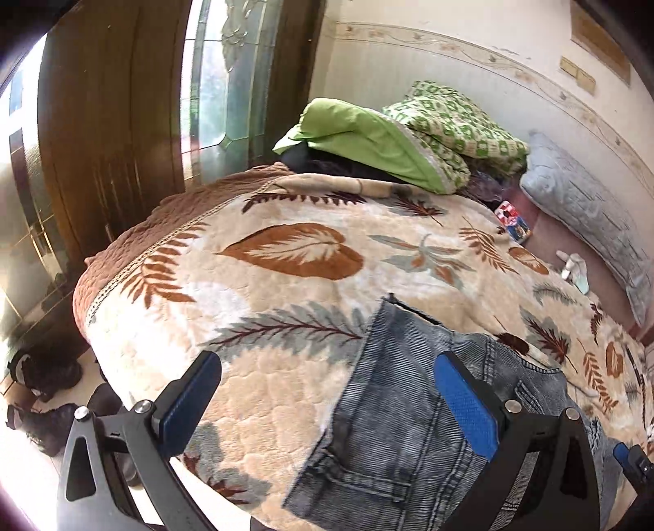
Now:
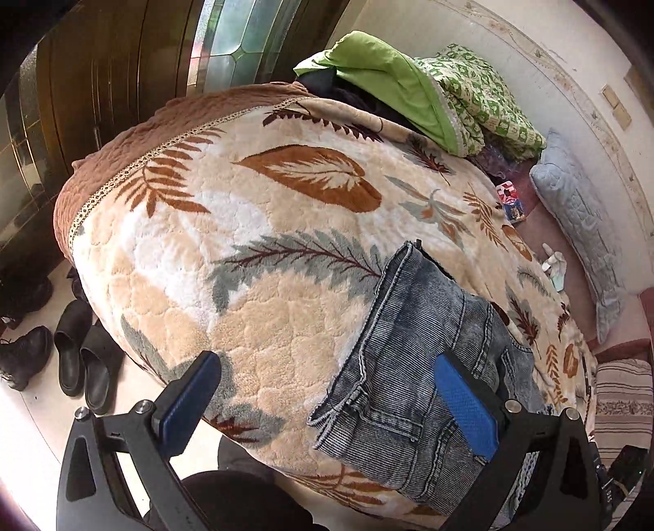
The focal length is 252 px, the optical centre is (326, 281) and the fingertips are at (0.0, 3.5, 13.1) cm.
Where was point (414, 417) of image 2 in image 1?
[398, 476]
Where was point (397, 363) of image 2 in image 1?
[373, 423]
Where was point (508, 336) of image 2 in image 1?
[524, 365]
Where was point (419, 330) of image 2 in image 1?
[397, 385]
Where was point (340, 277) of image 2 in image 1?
[319, 345]
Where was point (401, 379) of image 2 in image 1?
[380, 439]
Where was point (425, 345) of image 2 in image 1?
[406, 400]
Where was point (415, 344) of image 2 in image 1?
[394, 401]
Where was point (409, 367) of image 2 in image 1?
[389, 426]
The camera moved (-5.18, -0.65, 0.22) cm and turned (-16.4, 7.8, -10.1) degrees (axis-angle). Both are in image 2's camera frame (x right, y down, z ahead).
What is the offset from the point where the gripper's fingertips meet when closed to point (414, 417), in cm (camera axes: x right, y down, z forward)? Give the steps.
Match in image 1: (398, 476)
Lens distortion: too large to triangulate
Depth by eye ≈ 14.5 cm
Right of the camera ≈ 6.0 cm
Down from the camera ≈ 9.3 cm
From the fingertips = (right, down, depth) − fingertips = (6.0, 9.3, 14.5) − (0.0, 3.5, 13.1) = (6.0, 5.8, 1.4) cm
Between the fingers? no
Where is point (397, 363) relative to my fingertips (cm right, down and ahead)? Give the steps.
Match in image 1: (373, 423)
Lens distortion: large, but it mostly cancels out here
Without the rotation = (373, 423) rotated by (16.4, -7.8, 10.1) degrees = (318, 341)
Disparity in x = 318 − 397 = -79 px
Pixels from centre = 318 − 326 = -8 px
Depth = (focal length × move right − pixels from centre × move ahead) / disparity = (252 × (-5.18) − (-8) × 0.22) / (-79) = (-1305.36 − (-1.76)) / (-79) = -1303.6 / (-79) = 16.5 cm
Right of the camera ≈ 5.0 cm
Down from the camera ≈ 5.8 cm
From the fingertips = (right, down, depth) − fingertips = (5.0, 5.8, 16.5) − (0.0, 3.5, 13.1) = (5.0, 2.3, 3.4) cm
Between the fingers? no
